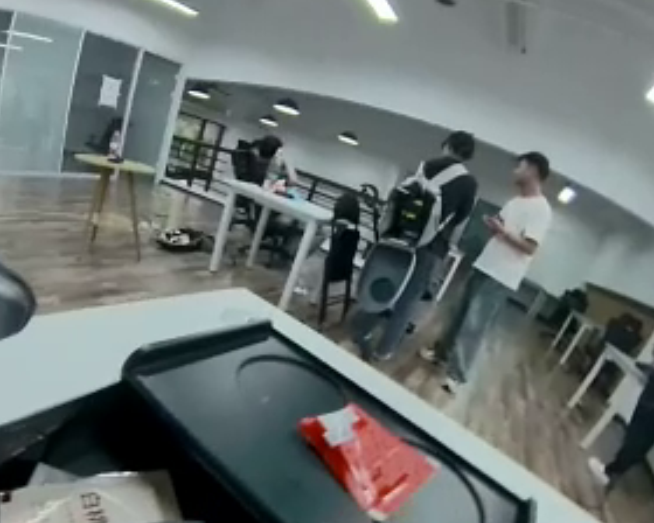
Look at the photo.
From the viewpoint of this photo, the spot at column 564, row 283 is 4.939 meters away.
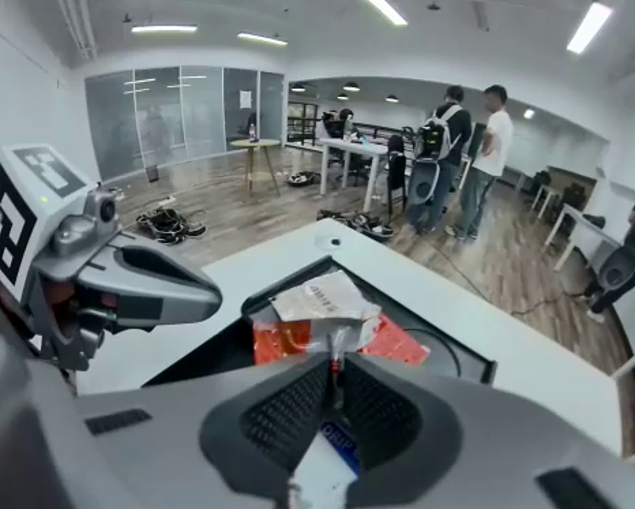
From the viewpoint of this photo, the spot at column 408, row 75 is 3.024 meters away.
